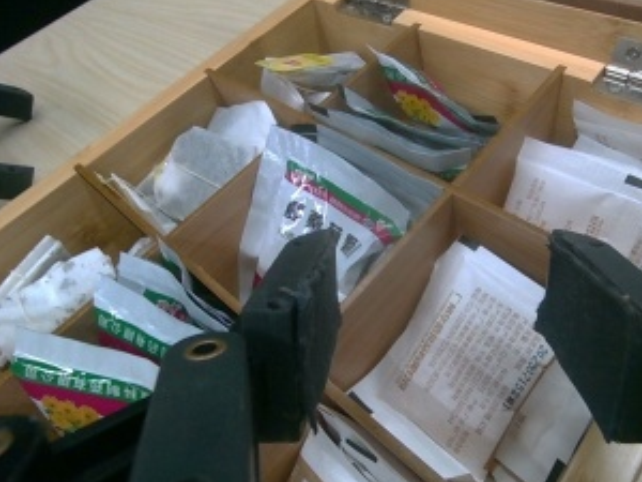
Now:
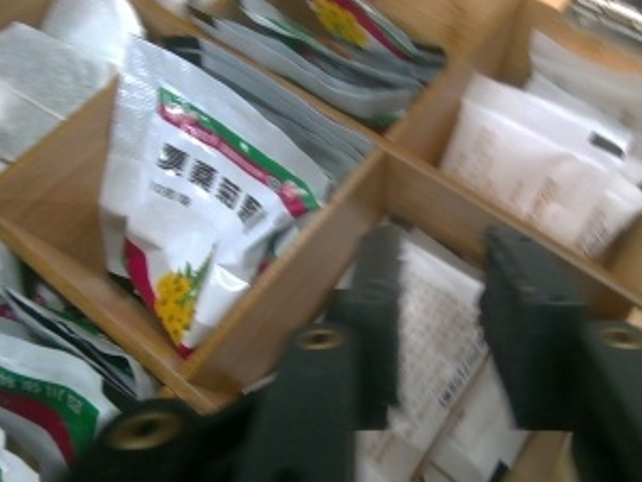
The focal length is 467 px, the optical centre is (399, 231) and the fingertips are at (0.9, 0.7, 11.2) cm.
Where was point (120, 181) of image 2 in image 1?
[255, 230]
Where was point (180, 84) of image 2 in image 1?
[302, 156]
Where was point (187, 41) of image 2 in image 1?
[307, 128]
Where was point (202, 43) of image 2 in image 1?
[318, 128]
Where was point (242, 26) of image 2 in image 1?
[347, 113]
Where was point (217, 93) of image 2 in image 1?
[328, 160]
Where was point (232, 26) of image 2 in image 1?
[339, 114]
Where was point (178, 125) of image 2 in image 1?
[299, 185]
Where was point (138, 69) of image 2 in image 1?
[274, 148]
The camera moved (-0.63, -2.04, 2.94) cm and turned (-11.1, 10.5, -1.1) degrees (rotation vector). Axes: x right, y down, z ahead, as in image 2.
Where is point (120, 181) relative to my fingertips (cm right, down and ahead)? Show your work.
Same point in image 1: (255, 230)
Lens distortion: small
With the camera's turn undone = (255, 230) rotated by (11.1, -10.5, 1.1) degrees = (151, 130)
Disparity in y = 130 - 181 = -51 px
Pixels from centre = 130 - 231 = -101 px
Depth = (focal length * move down - pixels from centre * move ahead) / disparity = (467 * (-2.04) - (-101) * 2.94) / (-51) = (-952.68 - (-296.94)) / (-51) = -655.74 / (-51) = 12.9 cm
Right of the camera = (x - centre x) * depth / focal length = (120 - 399) * 12.9 / 467 = -7.7 cm
Down from the camera = (y - centre y) * depth / focal length = (181 - 231) * 12.9 / 467 = -1.4 cm
From the fingertips = (right, down, depth) - fingertips = (-7.7, -1.4, 12.9) - (0.9, 0.7, 11.2) = (-8.6, -2.1, 1.7) cm
Between the fingers? no
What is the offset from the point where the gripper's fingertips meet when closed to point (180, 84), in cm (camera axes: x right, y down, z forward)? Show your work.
Same point in image 1: (302, 156)
Lens distortion: small
With the camera's turn undone = (302, 156) rotated by (11.1, -10.5, 1.1) degrees = (202, 48)
Disparity in y = 48 - 84 = -36 px
Pixels from centre = 48 - 231 = -183 px
Depth = (focal length * move down - pixels from centre * move ahead) / disparity = (467 * (-2.04) - (-183) * 2.94) / (-36) = (-952.68 - (-538.02)) / (-36) = -414.66 / (-36) = 11.5 cm
Right of the camera = (x - centre x) * depth / focal length = (180 - 399) * 11.5 / 467 = -5.4 cm
Down from the camera = (y - centre y) * depth / focal length = (84 - 231) * 11.5 / 467 = -3.6 cm
From the fingertips = (right, down, depth) - fingertips = (-5.4, -3.6, 11.5) - (0.9, 0.7, 11.2) = (-6.3, -4.3, 0.3) cm
Between the fingers? no
